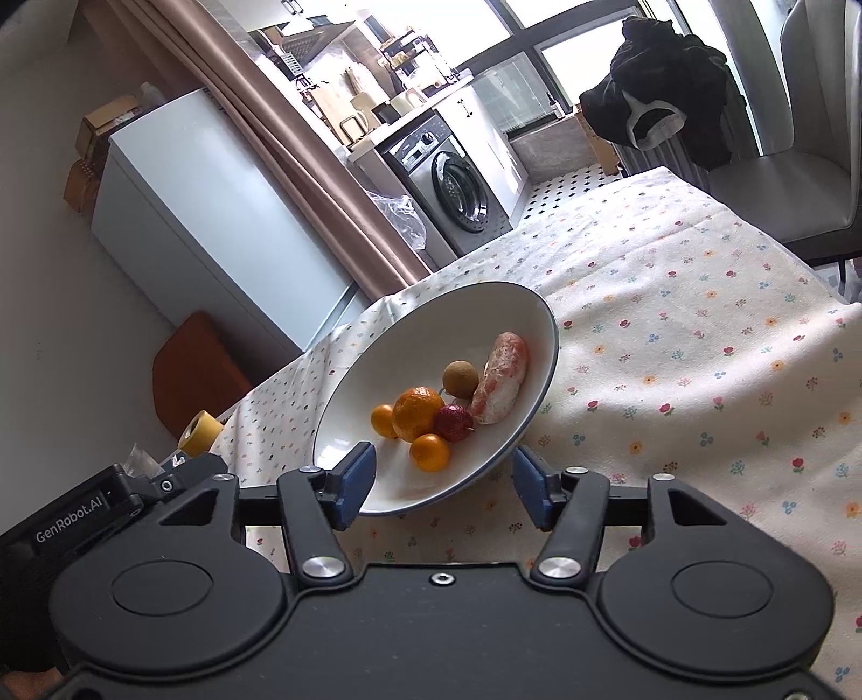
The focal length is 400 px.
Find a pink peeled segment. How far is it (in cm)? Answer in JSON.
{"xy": [498, 387], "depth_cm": 25.1}
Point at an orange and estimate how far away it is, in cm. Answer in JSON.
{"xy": [414, 409], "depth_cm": 26.5}
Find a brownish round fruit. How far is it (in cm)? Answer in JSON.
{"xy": [459, 375], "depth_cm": 28.2}
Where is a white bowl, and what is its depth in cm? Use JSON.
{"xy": [459, 324], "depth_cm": 33.4}
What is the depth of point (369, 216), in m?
1.269
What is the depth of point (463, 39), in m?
2.048
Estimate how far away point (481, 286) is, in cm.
32.4
